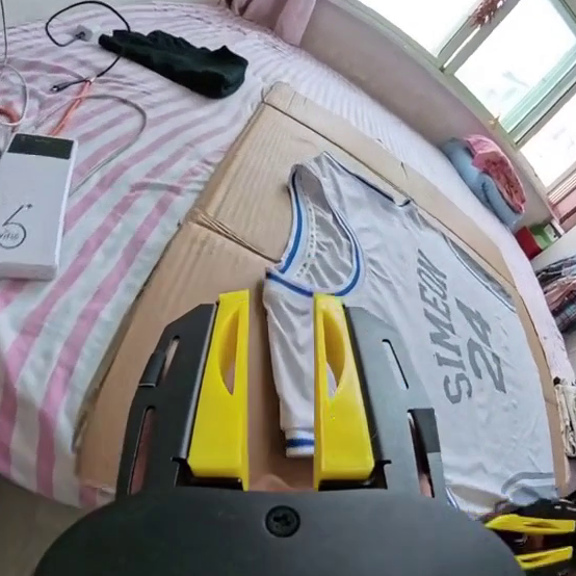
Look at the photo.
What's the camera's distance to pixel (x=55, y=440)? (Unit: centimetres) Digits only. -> 18.6
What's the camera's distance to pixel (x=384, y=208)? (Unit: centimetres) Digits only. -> 75.6
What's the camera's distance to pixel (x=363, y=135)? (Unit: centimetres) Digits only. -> 109.5
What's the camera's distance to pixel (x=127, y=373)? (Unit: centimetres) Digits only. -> 24.0
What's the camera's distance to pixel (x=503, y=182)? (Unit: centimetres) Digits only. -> 203.5
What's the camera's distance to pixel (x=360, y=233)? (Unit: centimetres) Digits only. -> 60.4
